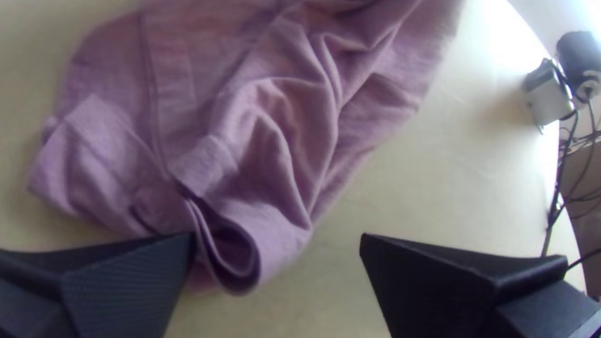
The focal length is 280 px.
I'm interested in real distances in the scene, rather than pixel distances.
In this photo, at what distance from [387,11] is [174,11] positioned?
0.492 feet

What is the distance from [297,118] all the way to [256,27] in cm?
7.5

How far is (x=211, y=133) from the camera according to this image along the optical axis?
12.4 centimetres

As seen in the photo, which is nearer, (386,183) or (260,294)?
(260,294)

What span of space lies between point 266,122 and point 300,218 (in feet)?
0.16

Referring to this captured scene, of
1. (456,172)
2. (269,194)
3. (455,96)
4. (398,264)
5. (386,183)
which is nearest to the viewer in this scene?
(398,264)

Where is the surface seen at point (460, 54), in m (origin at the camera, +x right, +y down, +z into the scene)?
(0.174, -0.121, 0.246)

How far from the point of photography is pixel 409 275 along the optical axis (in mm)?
75

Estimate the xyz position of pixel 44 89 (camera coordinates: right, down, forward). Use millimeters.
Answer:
(-174, -56, 125)

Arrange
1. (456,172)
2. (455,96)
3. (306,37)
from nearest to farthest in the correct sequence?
(306,37), (456,172), (455,96)

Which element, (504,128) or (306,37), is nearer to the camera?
(306,37)

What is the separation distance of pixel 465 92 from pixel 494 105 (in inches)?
2.06

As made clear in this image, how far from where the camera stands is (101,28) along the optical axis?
14.6cm

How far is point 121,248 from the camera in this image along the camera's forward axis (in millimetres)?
59

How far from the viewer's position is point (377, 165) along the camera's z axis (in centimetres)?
18.0

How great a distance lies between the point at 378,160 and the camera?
181 mm

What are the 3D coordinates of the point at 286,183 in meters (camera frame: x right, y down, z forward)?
(-0.006, 0.006, 0.127)

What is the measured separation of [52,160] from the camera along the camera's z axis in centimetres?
10.1

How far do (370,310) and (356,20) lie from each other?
186 millimetres

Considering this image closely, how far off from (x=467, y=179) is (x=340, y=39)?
5.95 inches

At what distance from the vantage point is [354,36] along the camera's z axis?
16.1 centimetres

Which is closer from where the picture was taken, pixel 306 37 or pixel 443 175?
pixel 306 37

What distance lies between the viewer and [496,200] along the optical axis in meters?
0.21
